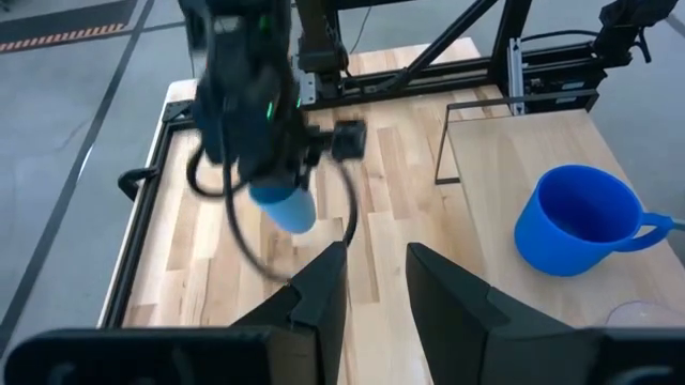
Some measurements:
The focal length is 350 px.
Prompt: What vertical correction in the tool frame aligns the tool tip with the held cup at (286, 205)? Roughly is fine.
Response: 0.11 m down

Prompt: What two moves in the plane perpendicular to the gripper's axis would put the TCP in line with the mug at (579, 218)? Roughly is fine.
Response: 0.24 m right, then 0.09 m down

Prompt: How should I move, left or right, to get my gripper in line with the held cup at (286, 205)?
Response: left

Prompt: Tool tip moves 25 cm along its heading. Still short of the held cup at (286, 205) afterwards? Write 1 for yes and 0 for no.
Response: 1

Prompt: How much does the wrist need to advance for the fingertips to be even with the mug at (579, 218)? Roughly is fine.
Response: 0.24 m

